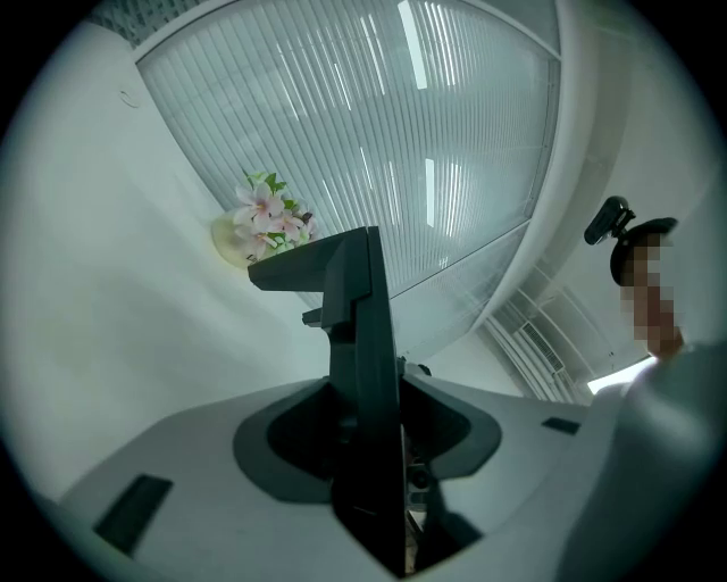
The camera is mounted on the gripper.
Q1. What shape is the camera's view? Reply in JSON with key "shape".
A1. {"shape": "round"}

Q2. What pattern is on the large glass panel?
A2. Parallel ribbed lines

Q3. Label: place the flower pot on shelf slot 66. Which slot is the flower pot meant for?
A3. The flower pot is meant for shelf slot 66.

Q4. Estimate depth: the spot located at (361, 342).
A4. Approximately 0.09 m.

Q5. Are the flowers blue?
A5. No, they're pale pink.

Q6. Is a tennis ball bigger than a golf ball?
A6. Yes, a tennis ball is bigger than a golf ball.

